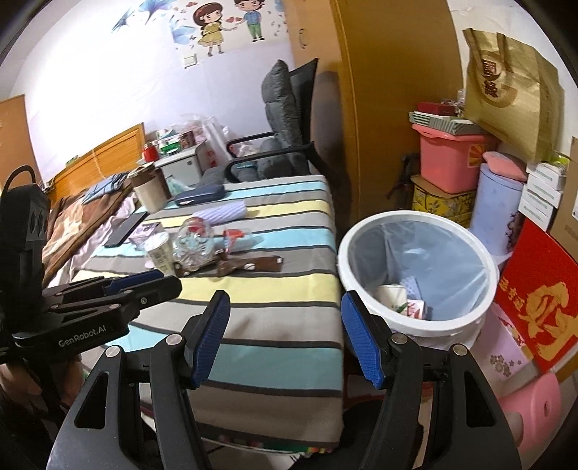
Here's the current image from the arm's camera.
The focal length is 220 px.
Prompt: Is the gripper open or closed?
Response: The gripper is open, with its two black fingers spread apart.

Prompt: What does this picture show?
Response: A black gripper is held over a room with a striped surface with some items lying on it, a large round white tub, a dark office chair and various boxes and bins.

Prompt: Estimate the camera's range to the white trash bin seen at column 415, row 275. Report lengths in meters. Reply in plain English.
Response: Estimated at 0.367 m.

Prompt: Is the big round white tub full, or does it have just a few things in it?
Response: Just a few things in it

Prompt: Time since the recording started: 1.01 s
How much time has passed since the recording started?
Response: 1.01 s have passed since the recording started.

